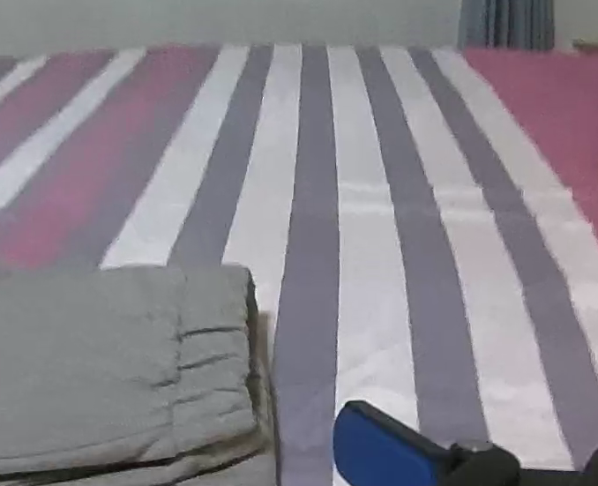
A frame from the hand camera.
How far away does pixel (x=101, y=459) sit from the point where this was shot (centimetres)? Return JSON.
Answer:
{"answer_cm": 32.8}
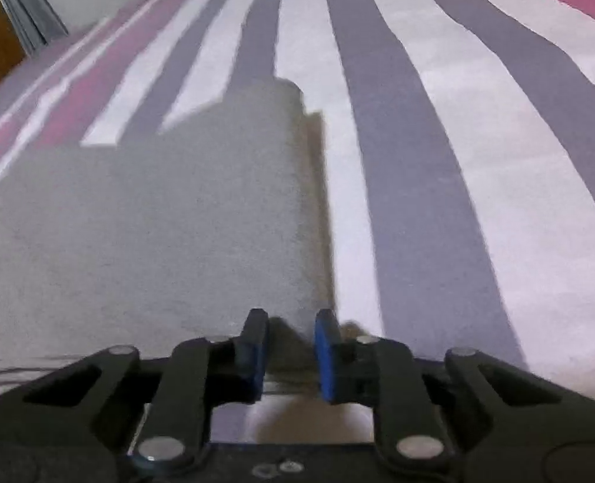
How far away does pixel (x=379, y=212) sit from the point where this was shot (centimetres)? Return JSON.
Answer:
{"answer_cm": 20.0}
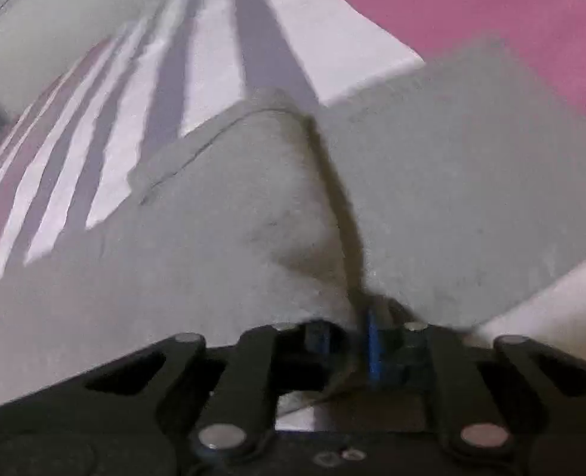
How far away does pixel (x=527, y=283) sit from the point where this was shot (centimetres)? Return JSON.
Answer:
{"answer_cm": 13.2}
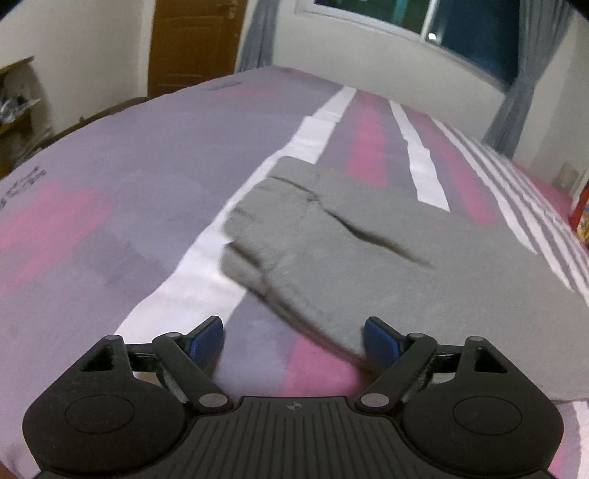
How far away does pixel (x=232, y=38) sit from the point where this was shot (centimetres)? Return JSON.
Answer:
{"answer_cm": 135.0}
